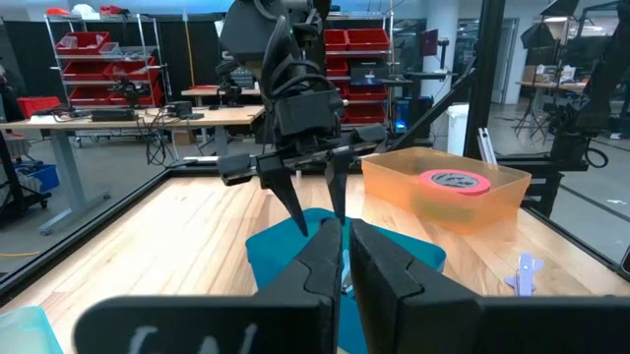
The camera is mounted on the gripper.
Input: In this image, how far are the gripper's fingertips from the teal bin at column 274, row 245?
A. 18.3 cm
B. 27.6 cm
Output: B
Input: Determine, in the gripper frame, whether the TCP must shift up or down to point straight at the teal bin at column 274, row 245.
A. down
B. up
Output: A
